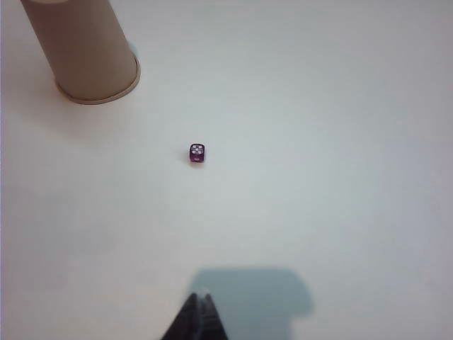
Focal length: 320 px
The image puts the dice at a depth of 0.263 meters.
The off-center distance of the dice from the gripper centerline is 0.022 meters to the left.
